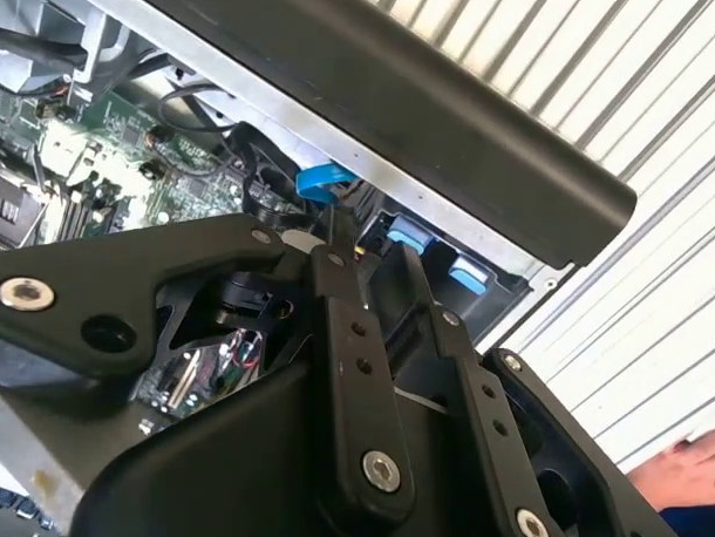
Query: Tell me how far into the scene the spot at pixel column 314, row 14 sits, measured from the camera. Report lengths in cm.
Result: 14.9 centimeters.
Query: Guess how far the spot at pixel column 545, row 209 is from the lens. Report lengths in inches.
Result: 6.6 inches.
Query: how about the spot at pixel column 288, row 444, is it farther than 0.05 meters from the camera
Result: Yes.
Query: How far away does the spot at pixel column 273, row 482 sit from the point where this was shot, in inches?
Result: 2.5 inches.
